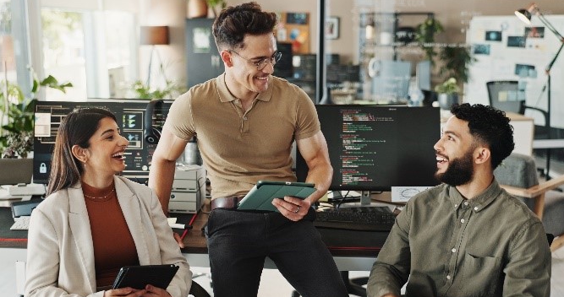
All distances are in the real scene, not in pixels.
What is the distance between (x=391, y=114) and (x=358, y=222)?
547mm

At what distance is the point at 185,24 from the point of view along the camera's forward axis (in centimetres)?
719

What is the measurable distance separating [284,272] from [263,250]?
0.13m

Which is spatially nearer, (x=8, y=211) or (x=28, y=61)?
(x=8, y=211)

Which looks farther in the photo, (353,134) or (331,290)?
(353,134)

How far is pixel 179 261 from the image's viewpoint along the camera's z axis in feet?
8.16

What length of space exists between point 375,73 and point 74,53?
9.95ft

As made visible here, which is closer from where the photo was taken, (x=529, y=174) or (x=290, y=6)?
(x=529, y=174)

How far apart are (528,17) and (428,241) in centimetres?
461

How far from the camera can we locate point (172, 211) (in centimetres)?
308

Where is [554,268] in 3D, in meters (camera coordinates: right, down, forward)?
(1.92, 0.85, 4.67)

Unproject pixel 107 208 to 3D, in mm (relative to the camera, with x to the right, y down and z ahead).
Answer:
(-631, 219, 2391)

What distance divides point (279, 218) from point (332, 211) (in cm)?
55

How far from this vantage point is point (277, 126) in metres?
2.64

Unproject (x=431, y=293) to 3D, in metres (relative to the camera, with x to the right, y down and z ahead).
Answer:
(0.52, 0.50, 2.29)

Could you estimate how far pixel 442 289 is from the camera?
91.3 inches

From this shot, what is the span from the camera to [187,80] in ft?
24.0

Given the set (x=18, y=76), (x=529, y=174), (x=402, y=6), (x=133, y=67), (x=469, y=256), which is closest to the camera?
(x=469, y=256)

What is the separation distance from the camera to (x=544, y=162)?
264 inches

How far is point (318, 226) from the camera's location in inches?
113

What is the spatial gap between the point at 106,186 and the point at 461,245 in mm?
1279

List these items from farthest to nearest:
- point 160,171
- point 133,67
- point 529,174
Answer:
1. point 133,67
2. point 529,174
3. point 160,171

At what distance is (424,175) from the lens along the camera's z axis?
3.08 meters
